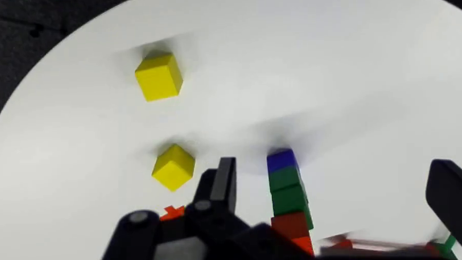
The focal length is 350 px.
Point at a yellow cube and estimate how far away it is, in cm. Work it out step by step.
Pixel: (157, 74)
Edges: (139, 84), (179, 70)
Apparent span = √((179 − 139)² + (84 − 70)²) = 42 px
Actual span ≈ 6.1 cm
Distance from the camera = focal length × actual span / apparent span = 350 × 6.1 / 42 = 50.8 cm
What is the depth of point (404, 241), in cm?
77.0
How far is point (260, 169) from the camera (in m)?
0.656
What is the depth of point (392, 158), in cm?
66.1
